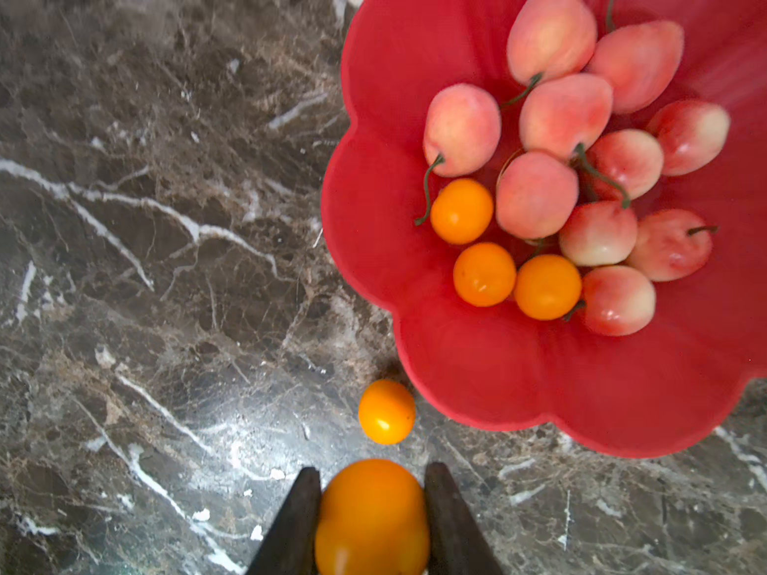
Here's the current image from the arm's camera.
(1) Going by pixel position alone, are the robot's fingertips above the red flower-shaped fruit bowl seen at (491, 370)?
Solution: No.
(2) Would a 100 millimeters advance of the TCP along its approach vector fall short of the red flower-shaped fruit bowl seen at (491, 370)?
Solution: No.
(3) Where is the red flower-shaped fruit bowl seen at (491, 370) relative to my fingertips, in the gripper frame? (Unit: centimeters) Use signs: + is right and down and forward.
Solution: (6.1, 2.3, 7.8)
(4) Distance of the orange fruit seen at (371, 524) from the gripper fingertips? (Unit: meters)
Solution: 0.017
